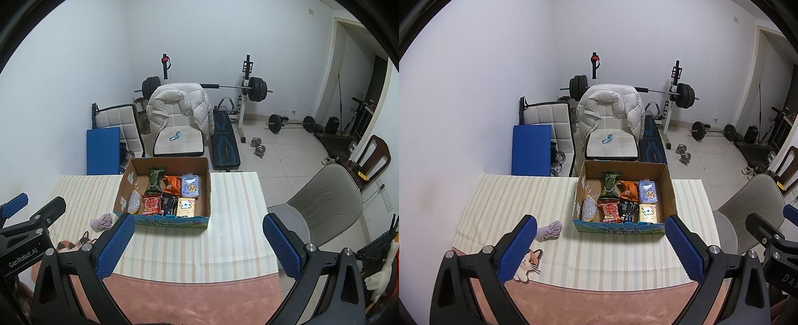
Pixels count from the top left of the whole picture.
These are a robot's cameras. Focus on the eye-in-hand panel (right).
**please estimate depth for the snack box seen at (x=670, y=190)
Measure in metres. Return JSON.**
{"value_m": 0.531}

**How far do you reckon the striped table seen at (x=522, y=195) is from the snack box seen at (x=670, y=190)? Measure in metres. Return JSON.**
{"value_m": 0.618}

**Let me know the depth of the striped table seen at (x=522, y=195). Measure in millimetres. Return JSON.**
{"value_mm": 637}

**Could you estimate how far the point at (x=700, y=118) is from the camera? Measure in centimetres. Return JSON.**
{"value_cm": 217.2}

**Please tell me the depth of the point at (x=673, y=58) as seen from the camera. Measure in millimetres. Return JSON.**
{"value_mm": 1559}

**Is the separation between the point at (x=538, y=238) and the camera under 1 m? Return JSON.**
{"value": true}

